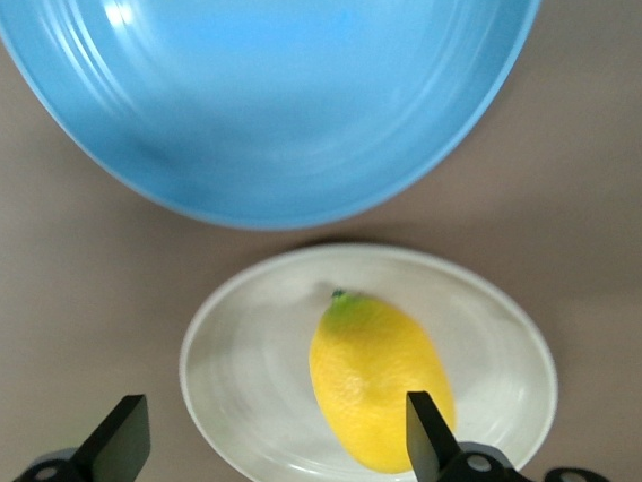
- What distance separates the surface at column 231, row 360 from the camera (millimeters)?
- roughly 252 millimeters
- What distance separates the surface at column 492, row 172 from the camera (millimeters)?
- roughly 198 millimeters
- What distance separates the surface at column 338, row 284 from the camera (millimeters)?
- roughly 228 millimeters
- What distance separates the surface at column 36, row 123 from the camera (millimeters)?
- roughly 211 millimeters
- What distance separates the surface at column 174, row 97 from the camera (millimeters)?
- roughly 188 millimeters
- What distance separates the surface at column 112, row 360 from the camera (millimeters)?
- roughly 287 millimeters
